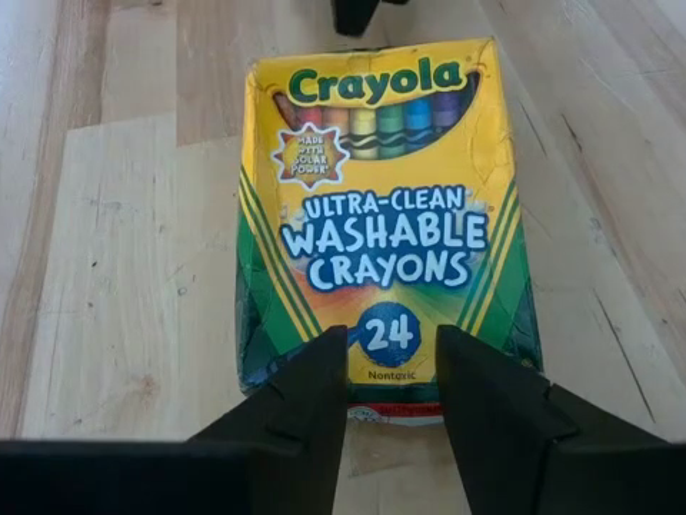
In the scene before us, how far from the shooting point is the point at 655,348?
0.125m

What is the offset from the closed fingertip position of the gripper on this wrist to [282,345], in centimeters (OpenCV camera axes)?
(-2.7, 0.1, 0.2)

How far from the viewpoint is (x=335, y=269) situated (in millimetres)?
119

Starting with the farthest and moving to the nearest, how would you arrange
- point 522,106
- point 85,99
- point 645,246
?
point 85,99 > point 522,106 > point 645,246

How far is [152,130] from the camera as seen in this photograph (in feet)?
0.590

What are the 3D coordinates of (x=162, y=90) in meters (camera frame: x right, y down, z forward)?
(-0.074, -0.068, 0.190)

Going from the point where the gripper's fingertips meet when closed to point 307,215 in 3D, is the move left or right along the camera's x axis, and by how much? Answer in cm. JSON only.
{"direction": "left", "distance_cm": 2.1}

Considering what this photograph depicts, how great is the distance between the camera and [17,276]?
153 millimetres

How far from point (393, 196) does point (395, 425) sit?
0.199 ft

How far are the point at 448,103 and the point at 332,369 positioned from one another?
0.086 meters

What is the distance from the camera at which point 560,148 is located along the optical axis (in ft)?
0.525

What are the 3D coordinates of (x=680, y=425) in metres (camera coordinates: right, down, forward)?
(0.087, 0.043, 0.115)

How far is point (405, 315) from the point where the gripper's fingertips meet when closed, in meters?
0.008

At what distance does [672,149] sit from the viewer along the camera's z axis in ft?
0.512

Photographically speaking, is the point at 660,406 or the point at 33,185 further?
the point at 33,185

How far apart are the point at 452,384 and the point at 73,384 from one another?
0.109 metres

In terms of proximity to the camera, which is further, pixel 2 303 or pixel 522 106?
pixel 522 106

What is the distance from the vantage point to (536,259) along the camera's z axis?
14.1cm

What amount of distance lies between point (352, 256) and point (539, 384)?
0.059 m

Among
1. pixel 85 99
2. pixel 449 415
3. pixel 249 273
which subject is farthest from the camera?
pixel 85 99

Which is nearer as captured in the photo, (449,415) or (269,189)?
(449,415)

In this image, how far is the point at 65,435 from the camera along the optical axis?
0.417 ft

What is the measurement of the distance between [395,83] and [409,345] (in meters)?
0.075

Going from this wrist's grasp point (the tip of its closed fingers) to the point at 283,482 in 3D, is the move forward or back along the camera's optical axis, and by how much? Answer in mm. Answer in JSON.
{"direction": "back", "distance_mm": 62}

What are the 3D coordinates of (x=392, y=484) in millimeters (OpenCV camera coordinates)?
(12, 57, 115)

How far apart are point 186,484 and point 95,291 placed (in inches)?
5.18

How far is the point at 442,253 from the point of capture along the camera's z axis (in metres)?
0.117
